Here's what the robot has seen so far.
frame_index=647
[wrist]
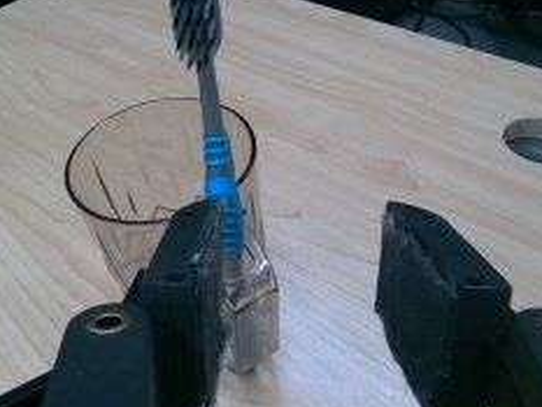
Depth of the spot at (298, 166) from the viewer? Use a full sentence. The spot at (298, 166) lies at roughly 34.5 centimeters from the camera.
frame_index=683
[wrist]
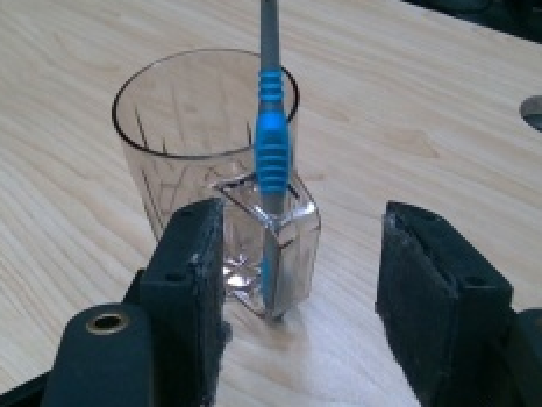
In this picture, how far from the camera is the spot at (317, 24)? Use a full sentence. Measured from the camera, the spot at (317, 24) is 45.6 centimeters away.
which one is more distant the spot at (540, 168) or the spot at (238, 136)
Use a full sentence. Out of the spot at (540, 168) and the spot at (238, 136), the one further from the camera is the spot at (540, 168).
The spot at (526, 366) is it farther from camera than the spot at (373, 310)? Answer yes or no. No
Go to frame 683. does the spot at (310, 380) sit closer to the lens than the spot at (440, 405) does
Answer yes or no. No
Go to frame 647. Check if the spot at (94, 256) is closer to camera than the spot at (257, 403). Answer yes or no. No
